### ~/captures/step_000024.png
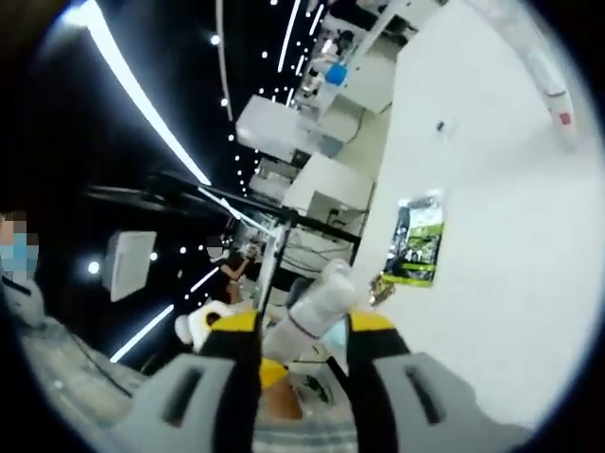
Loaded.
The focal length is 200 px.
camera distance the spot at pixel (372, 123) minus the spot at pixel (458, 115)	2.44 m
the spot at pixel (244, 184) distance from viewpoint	5.96 m
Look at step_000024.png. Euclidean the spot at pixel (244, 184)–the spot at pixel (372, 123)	4.42 m
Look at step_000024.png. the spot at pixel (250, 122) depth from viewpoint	4.01 m
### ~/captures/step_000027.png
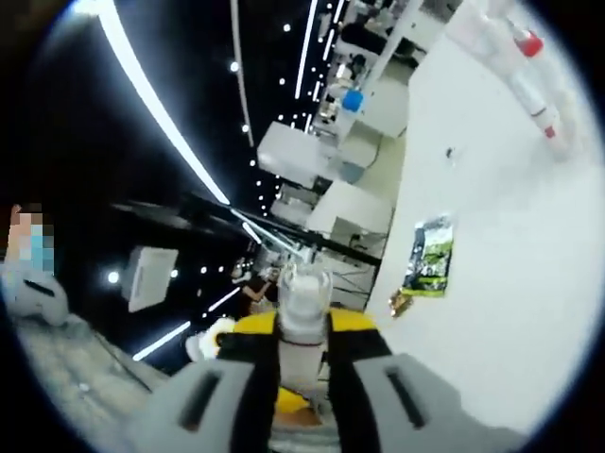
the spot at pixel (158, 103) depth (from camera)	1.16 m
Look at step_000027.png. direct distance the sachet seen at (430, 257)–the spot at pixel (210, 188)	3.40 m
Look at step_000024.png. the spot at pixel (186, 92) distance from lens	2.12 m
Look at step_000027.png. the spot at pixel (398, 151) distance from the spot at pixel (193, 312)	5.86 m
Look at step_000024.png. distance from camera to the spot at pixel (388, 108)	2.29 m
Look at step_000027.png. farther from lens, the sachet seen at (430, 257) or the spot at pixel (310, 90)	the spot at pixel (310, 90)
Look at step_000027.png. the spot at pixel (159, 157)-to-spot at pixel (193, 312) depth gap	2.43 m
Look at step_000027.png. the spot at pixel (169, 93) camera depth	1.55 m
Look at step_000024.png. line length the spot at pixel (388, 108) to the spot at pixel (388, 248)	2.78 m
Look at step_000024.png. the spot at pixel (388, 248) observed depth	0.35 m
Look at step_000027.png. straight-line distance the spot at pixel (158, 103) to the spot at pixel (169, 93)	0.66 m
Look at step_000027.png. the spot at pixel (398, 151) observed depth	2.42 m
